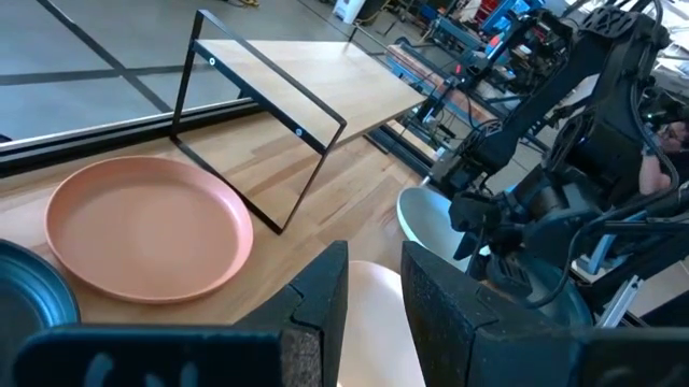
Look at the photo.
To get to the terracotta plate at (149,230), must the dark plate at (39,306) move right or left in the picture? right
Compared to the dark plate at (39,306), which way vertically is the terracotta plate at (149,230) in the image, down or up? up
